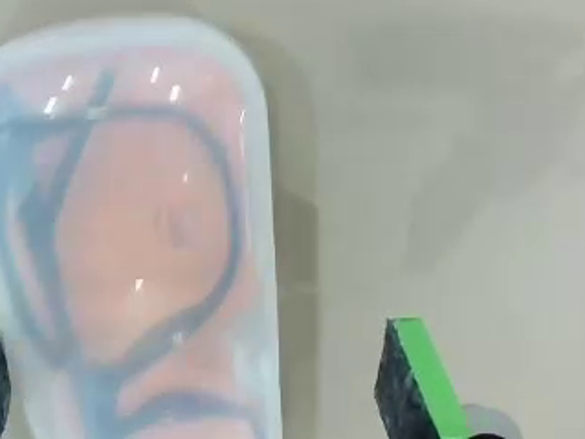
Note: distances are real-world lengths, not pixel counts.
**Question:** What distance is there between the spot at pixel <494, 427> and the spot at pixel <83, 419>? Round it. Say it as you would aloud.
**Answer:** Ten centimetres

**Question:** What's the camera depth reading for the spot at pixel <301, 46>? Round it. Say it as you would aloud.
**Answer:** Fourteen centimetres

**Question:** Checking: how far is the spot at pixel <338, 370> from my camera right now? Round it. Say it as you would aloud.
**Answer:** Nineteen centimetres

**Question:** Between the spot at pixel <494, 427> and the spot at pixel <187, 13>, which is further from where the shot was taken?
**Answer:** The spot at pixel <187, 13>

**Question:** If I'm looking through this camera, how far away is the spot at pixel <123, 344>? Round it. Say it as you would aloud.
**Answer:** Fourteen centimetres

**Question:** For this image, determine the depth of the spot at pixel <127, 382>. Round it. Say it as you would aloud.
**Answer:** Fifteen centimetres

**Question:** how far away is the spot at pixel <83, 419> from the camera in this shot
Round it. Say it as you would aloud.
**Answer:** Fifteen centimetres

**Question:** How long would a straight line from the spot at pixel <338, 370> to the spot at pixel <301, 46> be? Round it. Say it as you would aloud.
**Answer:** Nine centimetres

